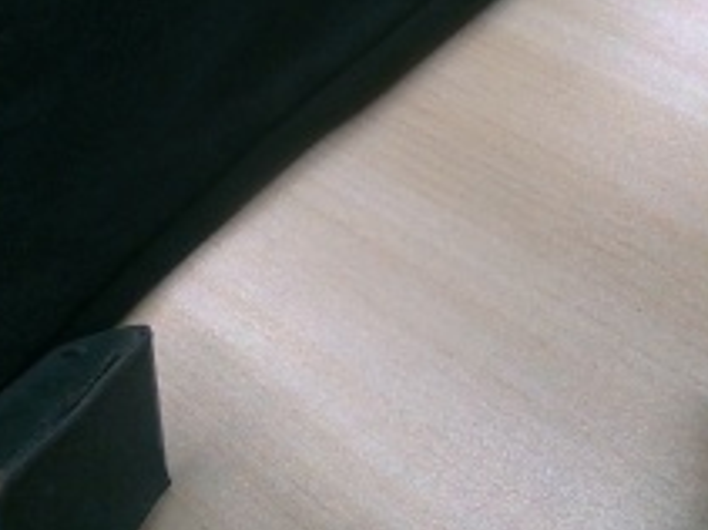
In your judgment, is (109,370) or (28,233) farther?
(28,233)

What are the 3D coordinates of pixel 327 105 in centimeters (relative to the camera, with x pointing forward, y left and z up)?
(14.3, 0.5, 3.0)

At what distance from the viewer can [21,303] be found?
12.2 cm

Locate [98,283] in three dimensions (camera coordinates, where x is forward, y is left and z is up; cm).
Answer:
(12.5, 4.3, -0.3)

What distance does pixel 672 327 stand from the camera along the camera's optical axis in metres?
0.118

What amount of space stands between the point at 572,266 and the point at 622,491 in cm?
3.9

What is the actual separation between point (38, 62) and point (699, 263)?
13.0 cm

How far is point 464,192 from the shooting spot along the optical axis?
0.438 ft

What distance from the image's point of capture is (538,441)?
0.362 ft

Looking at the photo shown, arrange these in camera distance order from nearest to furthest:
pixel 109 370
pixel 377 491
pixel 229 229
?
pixel 109 370 → pixel 377 491 → pixel 229 229

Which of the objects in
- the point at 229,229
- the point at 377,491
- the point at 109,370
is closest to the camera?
the point at 109,370

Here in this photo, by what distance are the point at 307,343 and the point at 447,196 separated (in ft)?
0.124

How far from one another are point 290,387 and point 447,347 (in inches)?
1.04

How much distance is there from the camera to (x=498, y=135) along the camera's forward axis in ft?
0.458

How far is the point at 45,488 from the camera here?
0.066 meters

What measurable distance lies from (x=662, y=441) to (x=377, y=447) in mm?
44

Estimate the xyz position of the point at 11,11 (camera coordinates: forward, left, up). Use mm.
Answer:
(156, 70, 52)

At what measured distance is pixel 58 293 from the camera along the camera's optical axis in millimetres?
123

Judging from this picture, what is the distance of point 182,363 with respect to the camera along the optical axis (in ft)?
0.395

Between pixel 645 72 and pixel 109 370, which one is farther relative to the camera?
pixel 645 72

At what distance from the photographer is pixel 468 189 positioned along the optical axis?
0.438ft

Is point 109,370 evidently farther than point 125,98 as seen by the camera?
No

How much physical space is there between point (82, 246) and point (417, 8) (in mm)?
82
